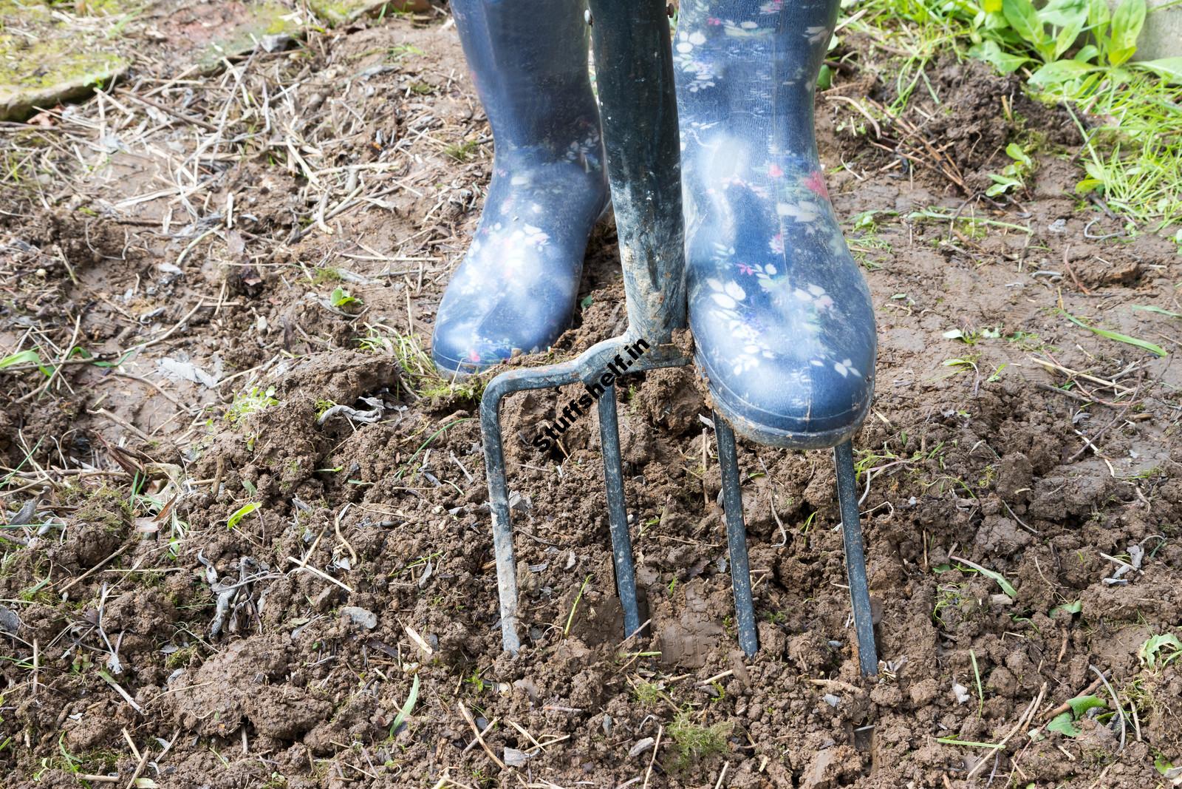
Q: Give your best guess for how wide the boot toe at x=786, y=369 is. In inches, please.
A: The boot toe at x=786, y=369: about 3.9 in.
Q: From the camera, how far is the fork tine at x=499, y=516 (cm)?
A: The camera is 70.8 cm from the fork tine at x=499, y=516.
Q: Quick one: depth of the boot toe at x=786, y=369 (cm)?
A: That's 67.1 cm.
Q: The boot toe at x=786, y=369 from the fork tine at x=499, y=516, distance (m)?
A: Roughly 0.177 m.
